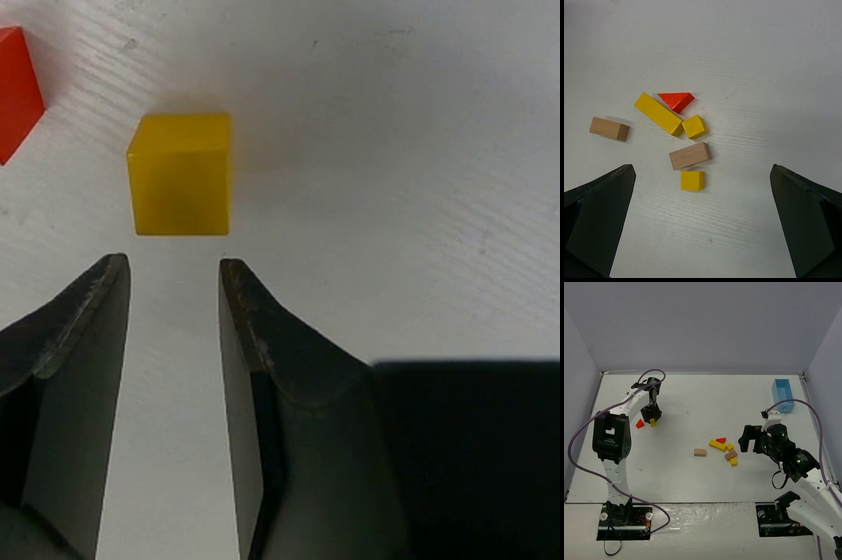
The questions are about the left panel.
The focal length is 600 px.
For the fingers to line up with the yellow cube at (180, 174), the hand should shift 2 millimetres to the right.
